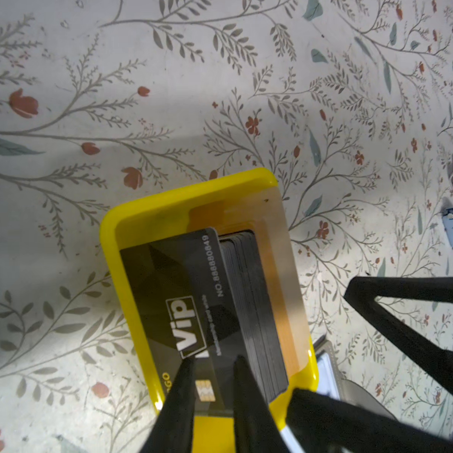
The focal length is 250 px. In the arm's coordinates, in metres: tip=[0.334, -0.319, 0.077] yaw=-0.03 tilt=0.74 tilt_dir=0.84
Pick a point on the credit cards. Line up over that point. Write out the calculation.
Credit cards: pixel (251, 298)
Spot straight below the gripper: (171, 342)
Gap right in the picture ≈ 0.034 m
Gap up in the picture ≈ 0.020 m
Picture right, in the arm's axes = (cos(yaw), sin(yaw)) = (cos(-0.03), sin(-0.03)) = (1.000, -0.030)
Picture up, in the arm's axes = (-sin(yaw), cos(yaw)) = (0.030, 1.000)
Move = gap right · picture right + gap up · picture up = 0.034 · (1.000, -0.030) + 0.020 · (0.030, 1.000) = (0.035, 0.019) m
Target = tip + move = (0.334, -0.319) + (0.035, 0.019) = (0.369, -0.300) m
Length of the move = √(0.035² + 0.019²) = 0.040 m
Already lined up (within 0.02 m)? 0.040 ≥ 0.02, so no
